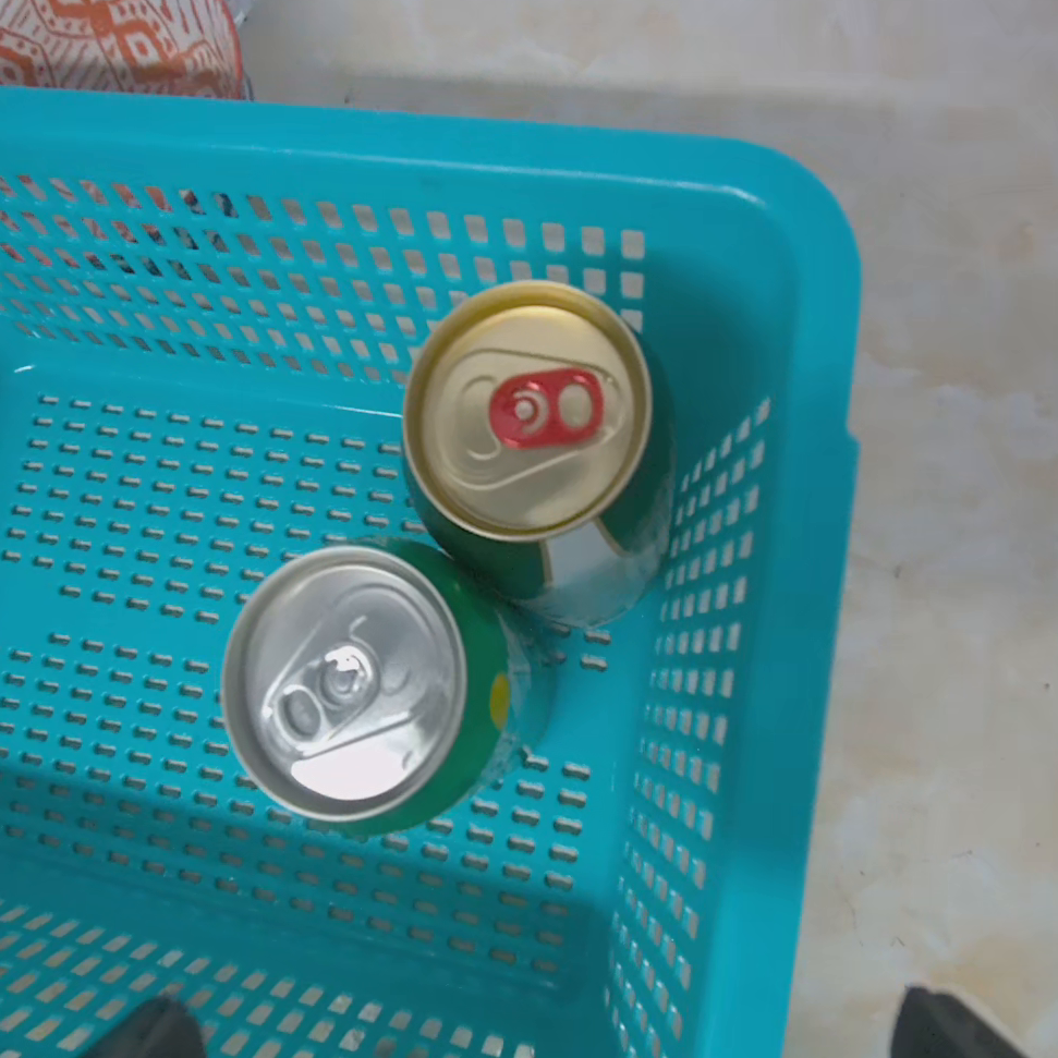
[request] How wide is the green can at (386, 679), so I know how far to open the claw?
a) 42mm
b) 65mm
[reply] b)
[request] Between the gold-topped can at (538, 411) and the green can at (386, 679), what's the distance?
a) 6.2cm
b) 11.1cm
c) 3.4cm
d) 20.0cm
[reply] a)
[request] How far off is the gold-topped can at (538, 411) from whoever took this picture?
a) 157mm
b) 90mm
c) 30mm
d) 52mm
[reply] a)
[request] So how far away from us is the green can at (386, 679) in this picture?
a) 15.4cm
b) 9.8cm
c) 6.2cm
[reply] a)
